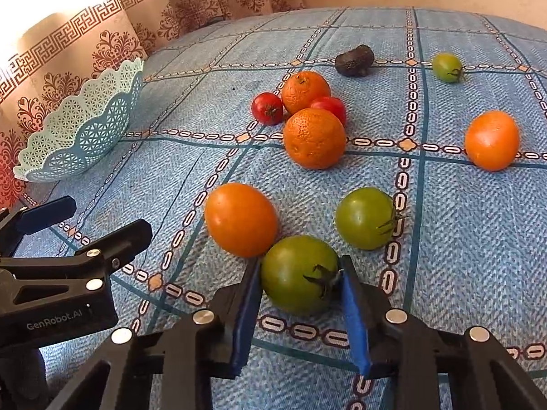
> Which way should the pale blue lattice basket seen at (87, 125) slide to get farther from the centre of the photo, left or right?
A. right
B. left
B.
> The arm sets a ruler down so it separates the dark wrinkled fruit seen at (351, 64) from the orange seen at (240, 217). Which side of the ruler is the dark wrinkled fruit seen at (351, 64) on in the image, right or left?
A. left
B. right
B.
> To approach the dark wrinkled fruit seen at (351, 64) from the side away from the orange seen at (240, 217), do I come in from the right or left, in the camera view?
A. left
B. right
B.
